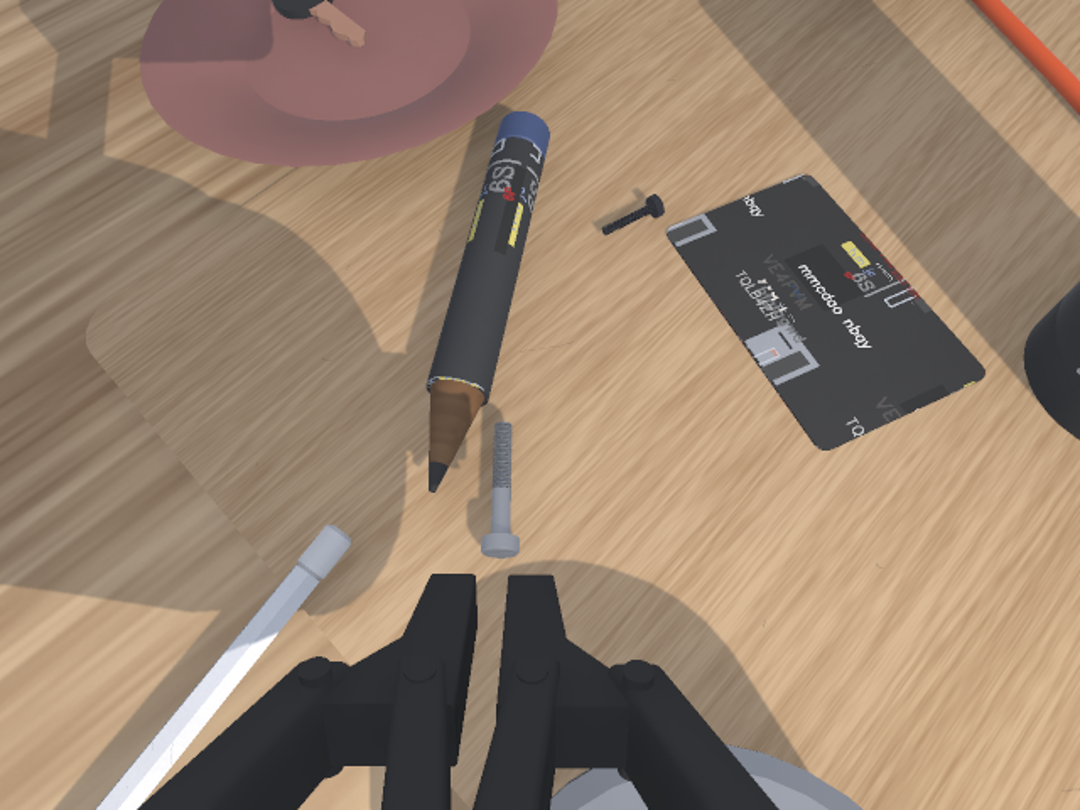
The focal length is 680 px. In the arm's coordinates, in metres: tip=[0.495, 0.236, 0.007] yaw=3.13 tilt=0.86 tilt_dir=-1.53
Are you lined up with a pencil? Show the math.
Pencil: at (226, 672)
Going straight down, the gripper lands at: (515, 638)
Offset right in the picture: about -0.066 m
Offset up in the picture: about -0.009 m
Picture right, in the arm's axes = (cos(yaw), sin(yaw)) = (cos(3.13), sin(3.13)) = (-1.000, 0.012)
Picture up, in the arm's axes = (-sin(yaw), cos(yaw)) = (-0.012, -1.000)
Move = offset right * picture right + offset up * picture up = -0.066 * (-1.000, 0.012) + (-0.009) * (-0.012, -1.000) = (0.066, 0.008) m
Target = tip + move = (0.495, 0.236) + (0.066, 0.008) = (0.561, 0.244) m
Distance to move = sqrt(0.066^2 + 0.008^2) = 0.066 m
Lined up (within 0.02 m)? 0.066 >= 0.02, so no
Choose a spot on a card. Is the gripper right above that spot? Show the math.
Card: at (822, 311)
Going straight down, the gripper lands at: (515, 638)
Offset right in the picture: about 0.088 m
Offset up in the picture: about 0.092 m
Picture right, in the arm's axes = (cos(yaw), sin(yaw)) = (cos(3.13), sin(3.13)) = (-1.000, 0.012)
Picture up, in the arm's axes = (-sin(yaw), cos(yaw)) = (-0.012, -1.000)
Move = offset right * picture right + offset up * picture up = 0.088 * (-1.000, 0.012) + 0.092 * (-0.012, -1.000) = (-0.089, -0.091) m
Target = tip + move = (0.495, 0.236) + (-0.089, -0.091) = (0.406, 0.145) m
Distance to move = sqrt((-0.089)^2 + (-0.091)^2) = 0.127 m
Lined up (within 0.02 m)? 0.127 >= 0.02, so no
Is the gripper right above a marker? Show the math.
Marker: at (485, 287)
Going straight down, the gripper lands at: (515, 638)
Offset right in the picture: about -0.010 m
Offset up in the picture: about 0.091 m
Picture right, in the arm's axes = (cos(yaw), sin(yaw)) = (cos(3.13), sin(3.13)) = (-1.000, 0.012)
Picture up, in the arm's axes = (-sin(yaw), cos(yaw)) = (-0.012, -1.000)
Move = offset right * picture right + offset up * picture up = -0.010 * (-1.000, 0.012) + 0.091 * (-0.012, -1.000) = (0.009, -0.091) m
Target = tip + move = (0.495, 0.236) + (0.009, -0.091) = (0.504, 0.145) m
Distance to move = sqrt(0.009^2 + (-0.091)^2) = 0.091 m
Lined up (within 0.02 m)? 0.091 >= 0.02, so no
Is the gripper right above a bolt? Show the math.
Bolt: at (502, 498)
Going straight down, the gripper lands at: (515, 638)
Offset right in the picture: about -0.003 m
Offset up in the picture: about 0.033 m
Picture right, in the arm's axes = (cos(yaw), sin(yaw)) = (cos(3.13), sin(3.13)) = (-1.000, 0.012)
Picture up, in the arm's axes = (-sin(yaw), cos(yaw)) = (-0.012, -1.000)
Move = offset right * picture right + offset up * picture up = -0.003 * (-1.000, 0.012) + 0.033 * (-0.012, -1.000) = (0.003, -0.033) m
Target = tip + move = (0.495, 0.236) + (0.003, -0.033) = (0.498, 0.203) m
Distance to move = sqrt(0.003^2 + (-0.033)^2) = 0.033 m
Lined up (within 0.02 m)? 0.033 >= 0.02, so no
